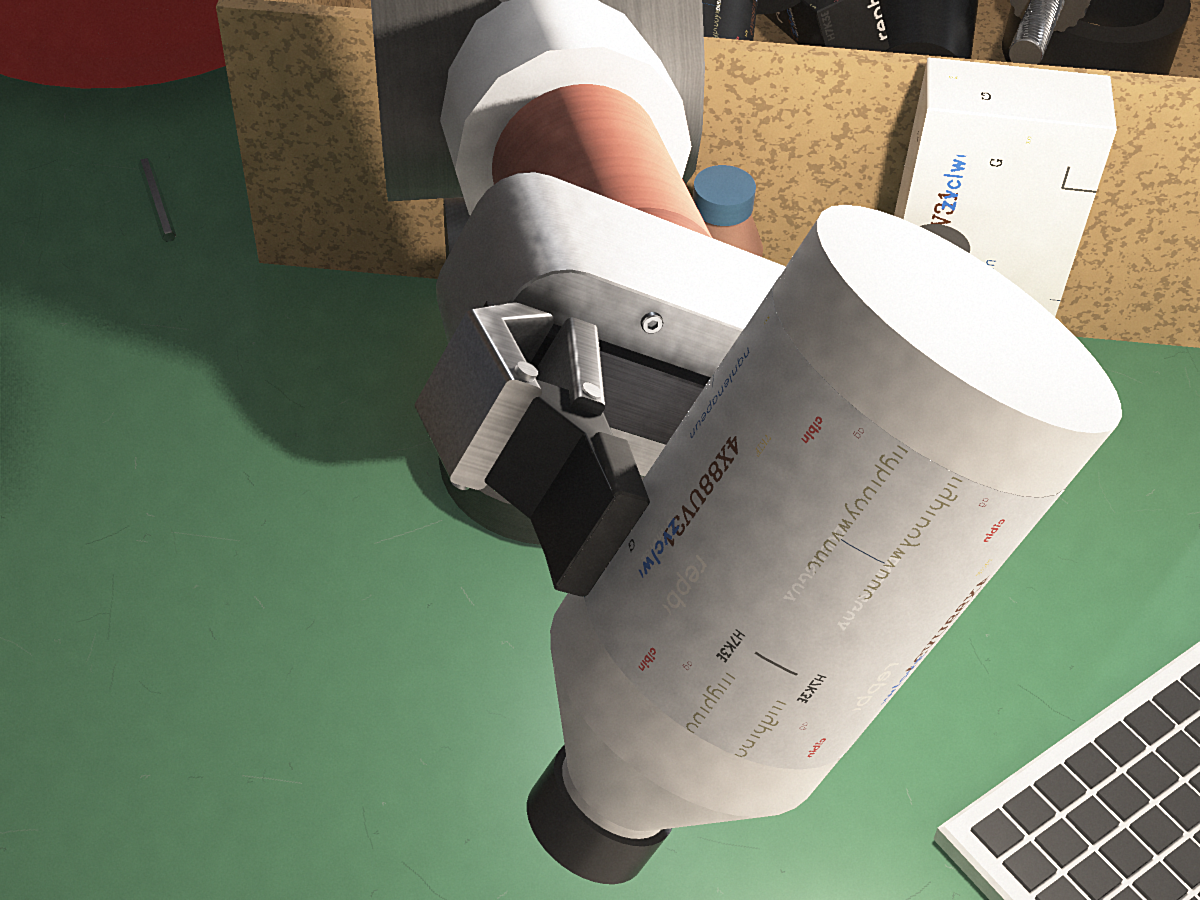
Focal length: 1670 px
Tell me which of the surface at (483, 574) and the bolt at pixel (1042, 25) is more distant from the lens.

the bolt at pixel (1042, 25)

Along the viewing direction, how far away is the bottle at pixel (809, 536)?

around 291 millimetres

Which sits in front relative to the camera, the surface at (429, 507) or the surface at (468, 146)?

the surface at (468, 146)

